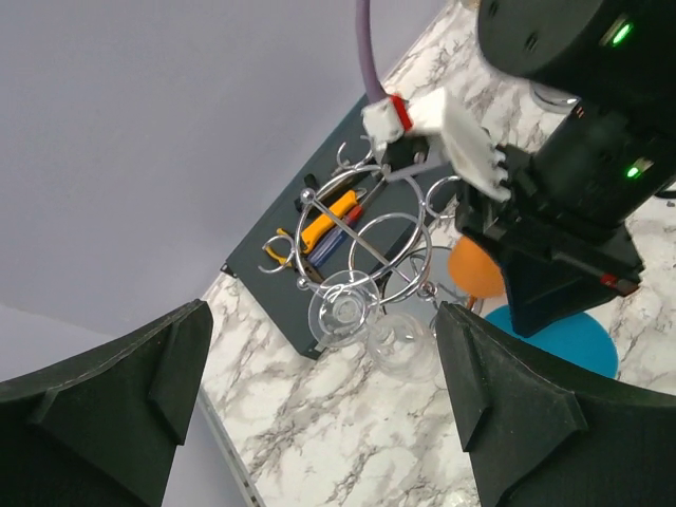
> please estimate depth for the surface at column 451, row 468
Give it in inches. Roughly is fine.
19 in
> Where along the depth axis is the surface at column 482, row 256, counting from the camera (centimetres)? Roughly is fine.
44 cm
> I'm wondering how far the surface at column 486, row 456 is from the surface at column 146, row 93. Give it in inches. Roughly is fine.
28 in
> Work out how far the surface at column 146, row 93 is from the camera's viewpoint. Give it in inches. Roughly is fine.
25 in
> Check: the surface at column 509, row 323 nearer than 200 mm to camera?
No
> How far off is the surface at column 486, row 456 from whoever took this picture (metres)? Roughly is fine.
0.10 m
